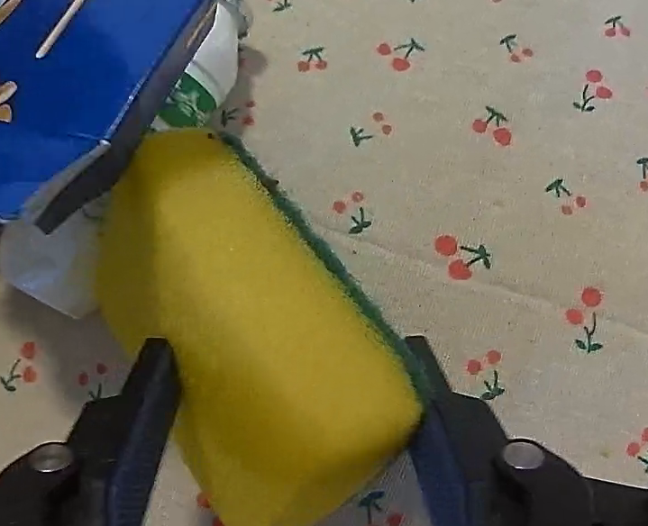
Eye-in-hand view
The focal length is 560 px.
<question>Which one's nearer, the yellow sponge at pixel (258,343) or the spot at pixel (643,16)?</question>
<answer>Should be the yellow sponge at pixel (258,343).</answer>
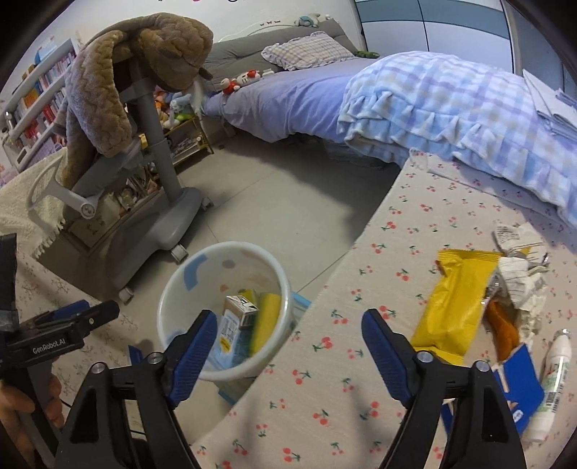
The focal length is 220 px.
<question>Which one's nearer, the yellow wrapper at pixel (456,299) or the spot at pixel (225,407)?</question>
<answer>Should be the yellow wrapper at pixel (456,299).</answer>
